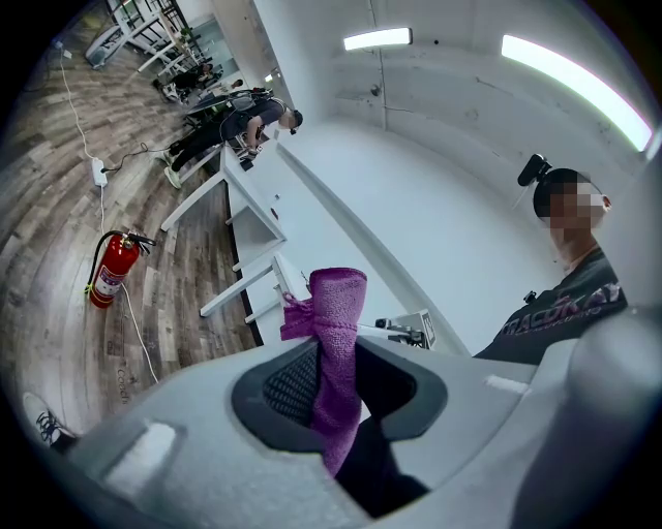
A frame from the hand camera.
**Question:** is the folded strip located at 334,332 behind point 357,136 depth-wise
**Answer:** No.

